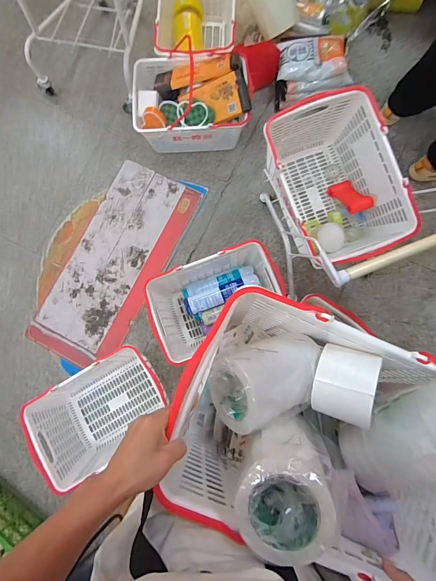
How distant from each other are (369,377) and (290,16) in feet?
4.589

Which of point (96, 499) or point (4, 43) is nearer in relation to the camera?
point (96, 499)

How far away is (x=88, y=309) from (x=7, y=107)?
39.03 inches

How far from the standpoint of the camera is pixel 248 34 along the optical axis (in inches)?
52.95

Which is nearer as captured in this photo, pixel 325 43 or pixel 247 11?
pixel 325 43

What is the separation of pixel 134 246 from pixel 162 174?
33.7 centimetres

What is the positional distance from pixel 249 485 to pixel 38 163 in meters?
1.520

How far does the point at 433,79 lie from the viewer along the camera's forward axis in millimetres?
1107

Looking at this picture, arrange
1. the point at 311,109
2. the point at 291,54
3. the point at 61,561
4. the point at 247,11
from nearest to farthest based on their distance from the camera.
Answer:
the point at 61,561, the point at 311,109, the point at 291,54, the point at 247,11

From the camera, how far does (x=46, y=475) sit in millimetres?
1011

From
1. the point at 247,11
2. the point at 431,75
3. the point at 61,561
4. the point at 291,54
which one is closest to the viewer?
the point at 61,561

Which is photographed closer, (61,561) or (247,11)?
(61,561)

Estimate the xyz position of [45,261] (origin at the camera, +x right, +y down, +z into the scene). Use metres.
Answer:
(-0.737, -0.129, 1.342)

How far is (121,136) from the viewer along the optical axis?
138.4 centimetres

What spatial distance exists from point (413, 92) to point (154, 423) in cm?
145.4

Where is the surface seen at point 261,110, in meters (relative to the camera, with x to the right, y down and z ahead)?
(0.191, -0.797, 1.382)

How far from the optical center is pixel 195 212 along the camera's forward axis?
4.454ft

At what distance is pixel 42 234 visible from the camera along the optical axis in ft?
4.443

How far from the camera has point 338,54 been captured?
1.192 m

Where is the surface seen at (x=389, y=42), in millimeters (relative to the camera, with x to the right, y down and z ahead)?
(745, -1083, 1362)

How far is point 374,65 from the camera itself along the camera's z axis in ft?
4.525

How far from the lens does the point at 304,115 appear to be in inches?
34.68

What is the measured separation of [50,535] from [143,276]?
1058 mm
